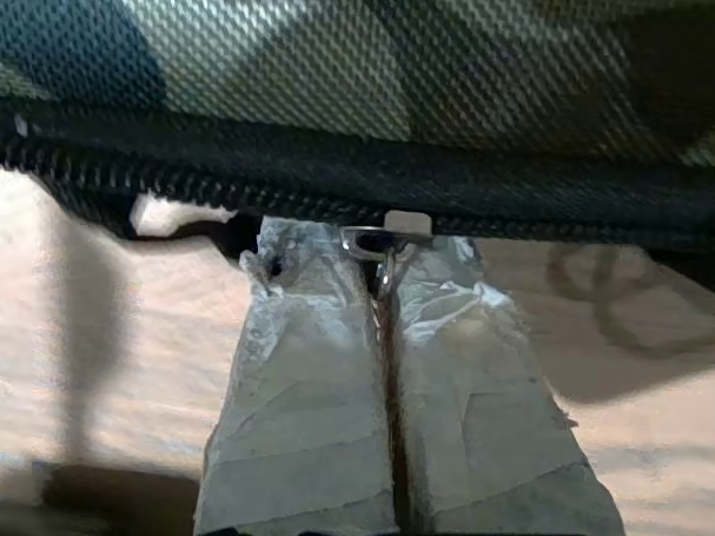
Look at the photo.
* **the spot at pixel (149, 336) depth value:** 311mm
* **the spot at pixel (57, 245) observed depth:** 293mm
* **depth to the spot at pixel (111, 381):** 323mm
* **the spot at pixel (149, 336) → the spot at pixel (83, 252) length:** 44mm
* **estimated depth of the spot at pixel (31, 384):** 326mm
* **the spot at pixel (192, 331) camera depth:** 309mm
* **the spot at pixel (191, 443) depth from viewpoint:** 337mm
